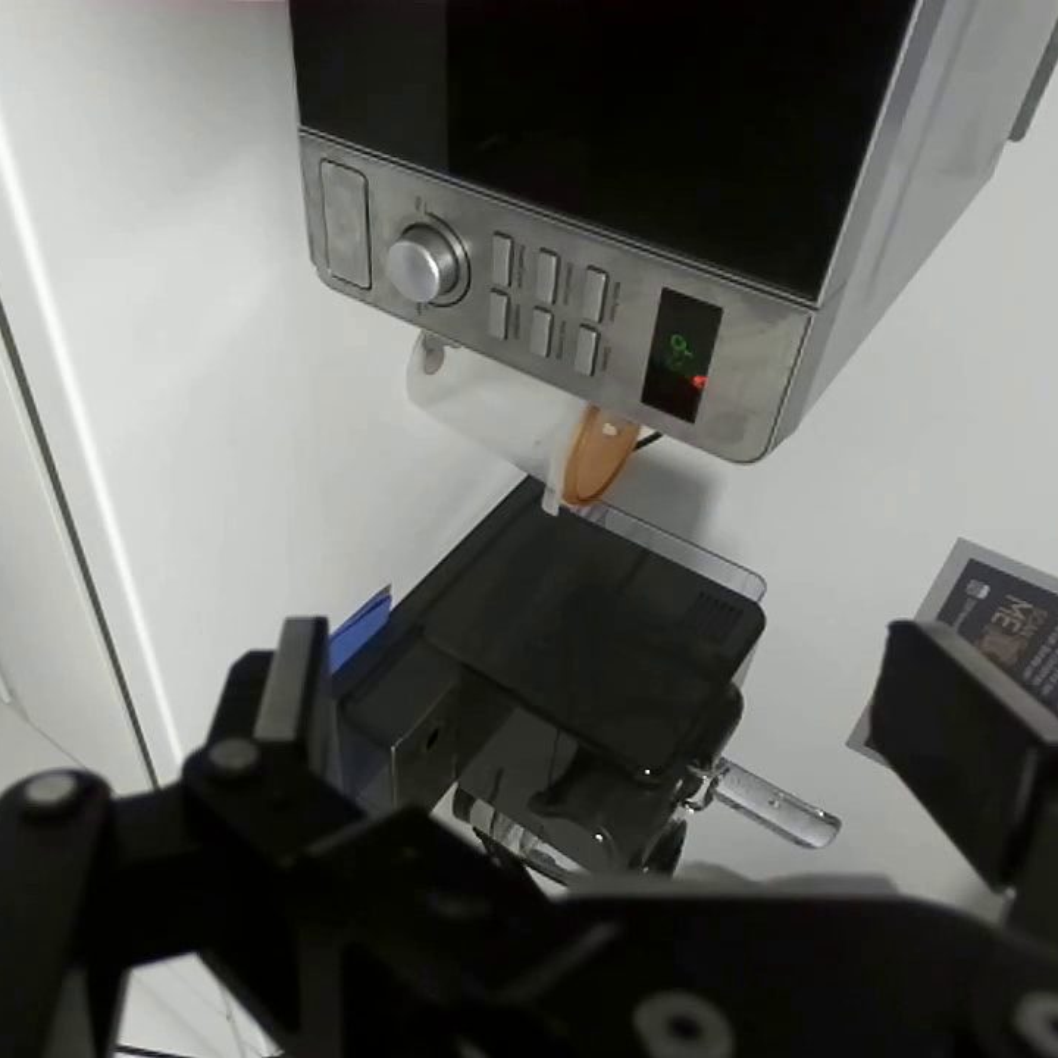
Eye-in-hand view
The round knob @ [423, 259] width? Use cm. 3.1 centimetres or so.
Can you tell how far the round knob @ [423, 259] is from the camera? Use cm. That's 45.0 centimetres.
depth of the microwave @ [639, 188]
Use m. Depth: 0.376 metres.
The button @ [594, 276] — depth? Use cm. Somewhere near 40.8 centimetres.
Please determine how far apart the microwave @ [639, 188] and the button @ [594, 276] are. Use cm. It comes to 4.1 centimetres.
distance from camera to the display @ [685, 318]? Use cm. I'd say 39.4 centimetres.
